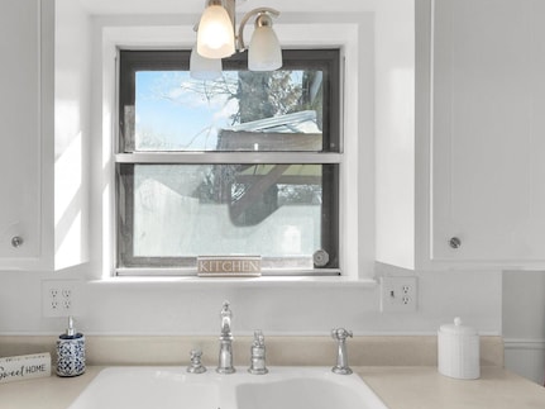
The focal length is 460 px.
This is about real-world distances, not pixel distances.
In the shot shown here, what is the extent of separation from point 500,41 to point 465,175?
38cm

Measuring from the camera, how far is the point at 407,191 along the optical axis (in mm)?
1379

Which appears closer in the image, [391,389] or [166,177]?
[391,389]

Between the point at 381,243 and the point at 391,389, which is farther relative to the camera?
the point at 381,243

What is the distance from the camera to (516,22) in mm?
1373

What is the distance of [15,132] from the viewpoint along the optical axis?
1.21m

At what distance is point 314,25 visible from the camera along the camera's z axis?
5.59 feet

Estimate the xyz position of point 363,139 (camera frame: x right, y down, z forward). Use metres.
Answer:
(0.32, -0.23, 1.70)

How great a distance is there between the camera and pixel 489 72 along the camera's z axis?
136 centimetres

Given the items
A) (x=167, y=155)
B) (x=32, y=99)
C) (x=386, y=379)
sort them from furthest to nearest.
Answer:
1. (x=167, y=155)
2. (x=386, y=379)
3. (x=32, y=99)

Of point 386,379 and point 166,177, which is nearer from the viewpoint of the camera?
point 386,379

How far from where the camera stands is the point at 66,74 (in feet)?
4.44

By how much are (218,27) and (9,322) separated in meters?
1.18

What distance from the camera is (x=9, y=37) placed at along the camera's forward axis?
122cm

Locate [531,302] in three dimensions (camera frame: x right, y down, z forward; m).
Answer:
(0.98, 0.38, 1.86)

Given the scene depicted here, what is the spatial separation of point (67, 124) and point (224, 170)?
2.00 ft

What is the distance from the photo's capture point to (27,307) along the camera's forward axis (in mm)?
1496

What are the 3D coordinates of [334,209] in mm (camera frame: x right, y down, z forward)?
(232, 22, 1810)

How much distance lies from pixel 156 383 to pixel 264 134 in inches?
38.8

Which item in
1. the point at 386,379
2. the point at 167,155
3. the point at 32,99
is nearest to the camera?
the point at 32,99

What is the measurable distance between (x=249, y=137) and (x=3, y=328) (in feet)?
3.70

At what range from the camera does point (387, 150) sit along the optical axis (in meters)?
1.56

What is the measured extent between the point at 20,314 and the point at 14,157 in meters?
0.61
